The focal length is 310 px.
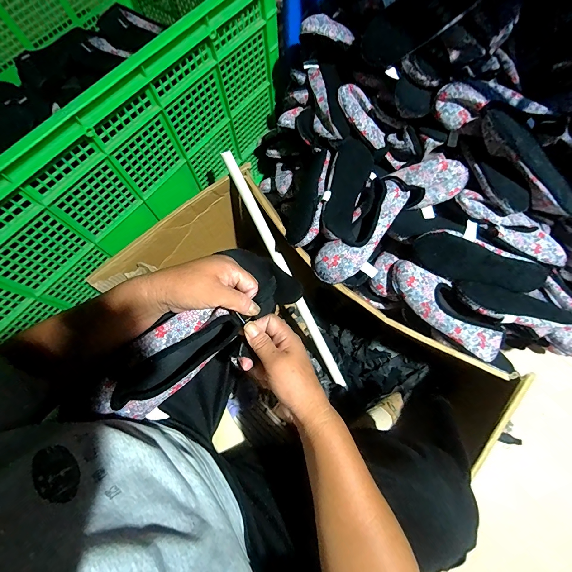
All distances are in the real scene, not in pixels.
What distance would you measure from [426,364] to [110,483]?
2.339 feet

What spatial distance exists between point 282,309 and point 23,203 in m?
0.617

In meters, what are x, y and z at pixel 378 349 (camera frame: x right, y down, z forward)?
(0.236, 0.163, 0.787)

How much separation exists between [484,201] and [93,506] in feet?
2.512

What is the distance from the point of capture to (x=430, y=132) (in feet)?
2.211

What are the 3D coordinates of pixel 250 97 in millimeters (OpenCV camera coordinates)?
(-93, -486, 794)

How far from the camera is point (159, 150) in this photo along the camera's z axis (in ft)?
2.191

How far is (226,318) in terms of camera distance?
1.172ft

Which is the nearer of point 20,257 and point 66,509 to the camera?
point 66,509

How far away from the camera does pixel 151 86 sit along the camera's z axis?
1.876ft

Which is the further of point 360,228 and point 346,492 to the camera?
point 360,228

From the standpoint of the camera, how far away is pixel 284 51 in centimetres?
78.0

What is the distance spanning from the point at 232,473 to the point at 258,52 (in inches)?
34.32

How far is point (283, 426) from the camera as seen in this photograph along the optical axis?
22.74 inches

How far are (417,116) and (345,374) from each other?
0.617 metres

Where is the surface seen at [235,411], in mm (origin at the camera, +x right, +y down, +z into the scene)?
(-94, 234, 574)

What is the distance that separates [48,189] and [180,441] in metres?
0.478

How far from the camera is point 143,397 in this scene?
37.4 centimetres

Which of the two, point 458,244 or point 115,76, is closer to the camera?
point 115,76

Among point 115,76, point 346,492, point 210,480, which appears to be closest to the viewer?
point 346,492

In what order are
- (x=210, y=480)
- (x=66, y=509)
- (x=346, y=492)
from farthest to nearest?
(x=210, y=480) → (x=346, y=492) → (x=66, y=509)

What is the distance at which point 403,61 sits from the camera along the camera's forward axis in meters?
0.634

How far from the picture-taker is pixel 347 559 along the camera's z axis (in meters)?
0.283
